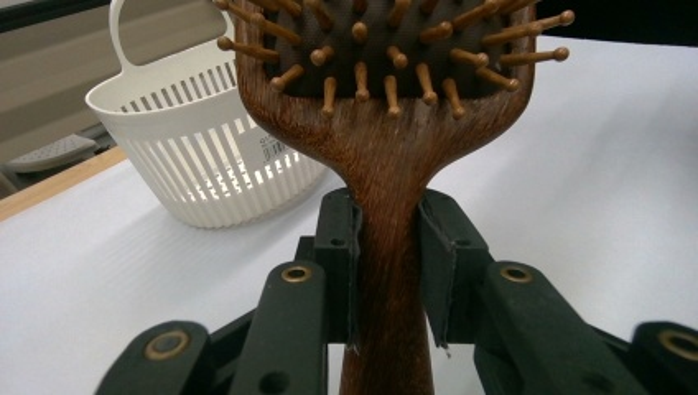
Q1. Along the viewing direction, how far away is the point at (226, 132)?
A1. 22.3 cm

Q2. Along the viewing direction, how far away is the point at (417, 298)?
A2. 8.6 cm

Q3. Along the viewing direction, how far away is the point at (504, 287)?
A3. 5.8 cm

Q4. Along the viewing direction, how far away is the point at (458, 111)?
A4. 8.0 cm

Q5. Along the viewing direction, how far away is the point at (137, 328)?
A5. 21.3 cm

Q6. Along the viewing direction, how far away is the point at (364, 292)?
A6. 8.6 cm

